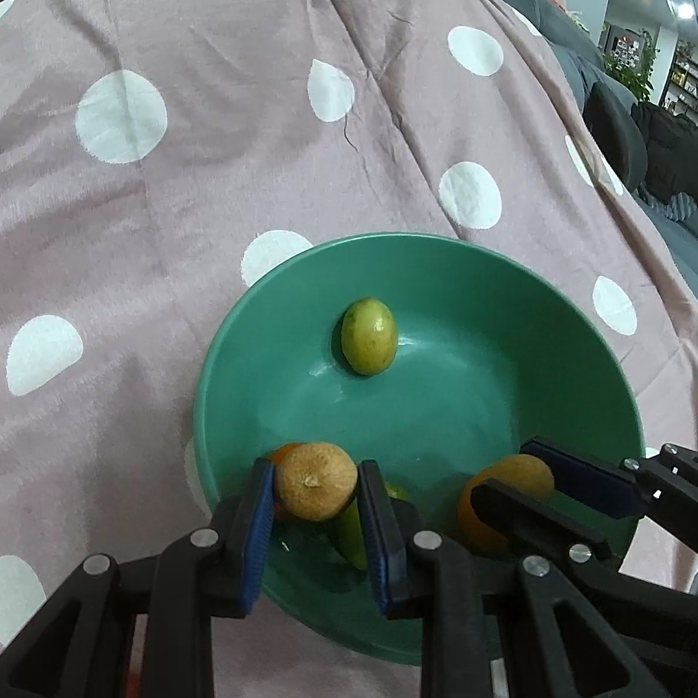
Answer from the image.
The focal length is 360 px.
Does dragging the green bowl near (497, 363) leftward take it away from the middle of the image? No.
If this were one lens of a stereo pair, which would show the smaller disparity between left and right images: the rough tan fruit near (317, 477) or the green fruit near (370, 331)? The green fruit.
